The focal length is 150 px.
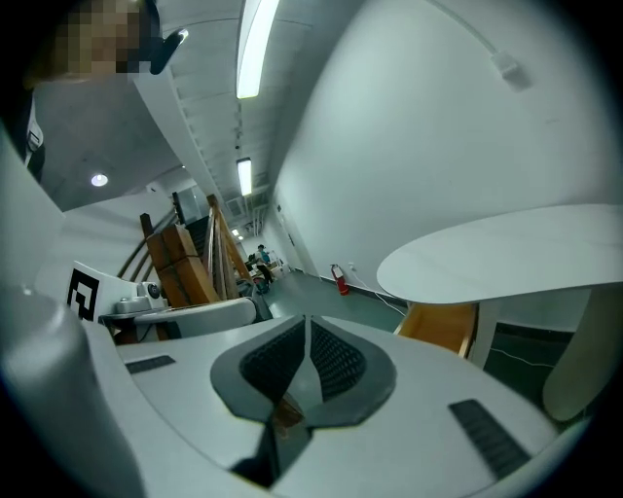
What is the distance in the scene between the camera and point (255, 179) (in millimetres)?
3068

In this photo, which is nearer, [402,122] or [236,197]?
[402,122]

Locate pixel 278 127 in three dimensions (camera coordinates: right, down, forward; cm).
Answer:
(-45.1, -168.9, 173.9)

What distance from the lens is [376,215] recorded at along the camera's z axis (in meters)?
1.11

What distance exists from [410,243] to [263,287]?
3.89m

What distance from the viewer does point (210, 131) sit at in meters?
1.27

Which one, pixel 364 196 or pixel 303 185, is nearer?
pixel 364 196

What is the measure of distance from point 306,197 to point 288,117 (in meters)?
1.09

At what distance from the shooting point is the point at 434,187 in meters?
0.63

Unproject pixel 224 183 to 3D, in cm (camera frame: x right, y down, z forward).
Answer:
(-172.0, -126.1, 256.5)

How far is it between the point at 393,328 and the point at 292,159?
2.29 m

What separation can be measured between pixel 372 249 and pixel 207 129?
2246 millimetres

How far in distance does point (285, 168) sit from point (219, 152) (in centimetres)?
102.9

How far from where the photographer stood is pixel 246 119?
1378mm

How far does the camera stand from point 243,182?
2316 mm

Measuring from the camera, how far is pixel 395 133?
0.66 m

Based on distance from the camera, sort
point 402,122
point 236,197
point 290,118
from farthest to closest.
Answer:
point 236,197 → point 290,118 → point 402,122

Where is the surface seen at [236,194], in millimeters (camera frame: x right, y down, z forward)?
(-1772, -1249, 3180)

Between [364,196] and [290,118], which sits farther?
[290,118]

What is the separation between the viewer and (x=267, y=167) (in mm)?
2797

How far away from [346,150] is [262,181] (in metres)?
2.77

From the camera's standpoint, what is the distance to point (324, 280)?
114.66 inches

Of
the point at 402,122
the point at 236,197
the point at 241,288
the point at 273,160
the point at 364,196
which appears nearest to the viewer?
the point at 402,122
